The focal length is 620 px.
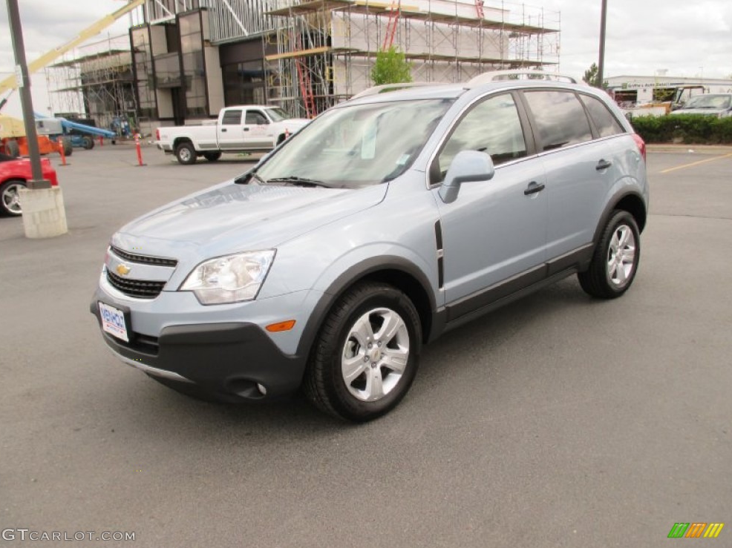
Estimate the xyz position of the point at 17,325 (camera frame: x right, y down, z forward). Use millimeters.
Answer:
(-2924, 436, 5217)

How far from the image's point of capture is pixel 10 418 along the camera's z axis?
359 centimetres

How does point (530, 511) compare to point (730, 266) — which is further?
point (730, 266)

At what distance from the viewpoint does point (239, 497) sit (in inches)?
109

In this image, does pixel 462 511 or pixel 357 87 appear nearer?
pixel 462 511

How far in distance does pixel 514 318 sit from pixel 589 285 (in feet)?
2.39

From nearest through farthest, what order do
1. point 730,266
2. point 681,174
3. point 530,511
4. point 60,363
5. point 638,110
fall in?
point 530,511 → point 60,363 → point 730,266 → point 681,174 → point 638,110

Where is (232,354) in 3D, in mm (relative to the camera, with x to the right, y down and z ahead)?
(-615, 370, 2872)

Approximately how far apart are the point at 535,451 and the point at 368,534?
0.98 metres

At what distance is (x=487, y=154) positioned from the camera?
11.8ft

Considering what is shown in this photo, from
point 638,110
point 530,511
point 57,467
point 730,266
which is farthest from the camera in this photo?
point 638,110

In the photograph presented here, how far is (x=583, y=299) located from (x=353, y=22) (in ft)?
91.7

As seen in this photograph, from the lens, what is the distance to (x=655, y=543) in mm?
2379

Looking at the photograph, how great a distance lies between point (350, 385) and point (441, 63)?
34140 mm

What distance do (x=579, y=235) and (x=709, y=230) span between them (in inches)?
165

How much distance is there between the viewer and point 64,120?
35.5 m

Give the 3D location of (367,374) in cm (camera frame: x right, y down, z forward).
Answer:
(1, 53, 328)

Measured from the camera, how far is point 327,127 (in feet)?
14.9

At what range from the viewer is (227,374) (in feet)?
9.52

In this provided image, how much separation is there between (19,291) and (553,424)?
17.9 feet

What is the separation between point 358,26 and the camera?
30.5 metres

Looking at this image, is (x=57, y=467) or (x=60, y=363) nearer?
(x=57, y=467)

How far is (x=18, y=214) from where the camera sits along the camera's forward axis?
11.5m
